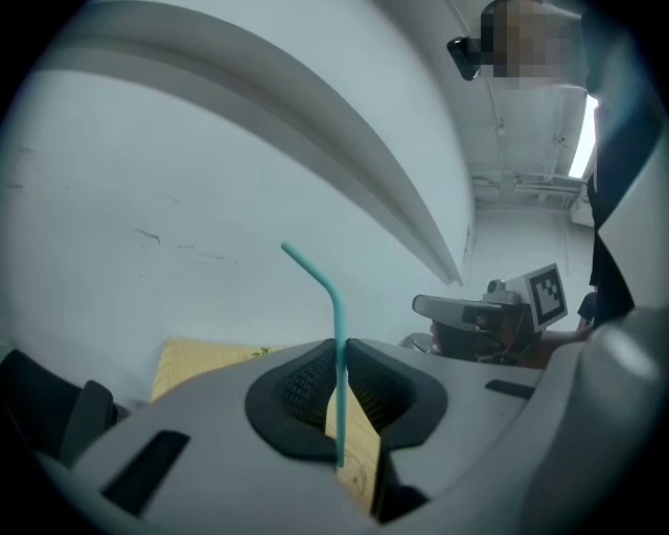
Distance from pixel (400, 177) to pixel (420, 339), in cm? roughly 117.7 centimeters
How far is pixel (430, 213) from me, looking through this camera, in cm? Roughly 72.6 centimeters from the viewpoint.
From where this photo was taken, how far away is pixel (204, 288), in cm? Looks like 33.2 centimeters.
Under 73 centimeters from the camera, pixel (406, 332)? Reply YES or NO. NO
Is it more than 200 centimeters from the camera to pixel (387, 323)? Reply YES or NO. NO
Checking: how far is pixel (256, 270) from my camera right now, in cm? It's 41.4 centimeters away.
